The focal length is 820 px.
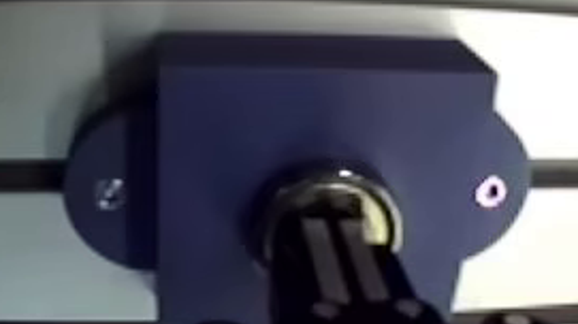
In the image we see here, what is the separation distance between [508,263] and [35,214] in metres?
0.13

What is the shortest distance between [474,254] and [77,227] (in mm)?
100

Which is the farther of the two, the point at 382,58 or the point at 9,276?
the point at 9,276

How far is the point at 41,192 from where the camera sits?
7.86 inches

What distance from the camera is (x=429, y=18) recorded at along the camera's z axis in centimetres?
19.6

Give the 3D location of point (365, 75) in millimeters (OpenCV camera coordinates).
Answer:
(16, -18, 173)

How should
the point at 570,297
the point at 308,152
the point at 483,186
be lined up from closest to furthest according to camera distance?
the point at 308,152 → the point at 483,186 → the point at 570,297

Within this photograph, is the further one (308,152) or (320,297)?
(308,152)

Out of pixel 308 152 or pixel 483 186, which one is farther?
pixel 483 186

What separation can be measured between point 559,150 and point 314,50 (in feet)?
0.27

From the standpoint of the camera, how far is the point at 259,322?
0.19 meters

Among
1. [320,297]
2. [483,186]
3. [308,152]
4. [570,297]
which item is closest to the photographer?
[320,297]

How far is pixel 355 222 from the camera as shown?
6.88 inches

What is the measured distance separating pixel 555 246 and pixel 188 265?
11.3 cm

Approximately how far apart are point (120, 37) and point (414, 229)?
8.1cm

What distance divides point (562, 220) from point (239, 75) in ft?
0.37

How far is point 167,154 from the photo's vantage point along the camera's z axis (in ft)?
0.57

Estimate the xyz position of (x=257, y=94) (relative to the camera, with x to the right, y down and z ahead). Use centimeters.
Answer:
(-0.7, -1.4, 17.1)

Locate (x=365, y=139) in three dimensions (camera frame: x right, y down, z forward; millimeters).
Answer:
(17, -5, 179)

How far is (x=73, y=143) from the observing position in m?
0.19

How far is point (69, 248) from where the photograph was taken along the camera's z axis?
0.21 m

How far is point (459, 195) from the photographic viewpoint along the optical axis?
0.617 feet

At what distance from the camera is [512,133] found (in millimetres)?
199
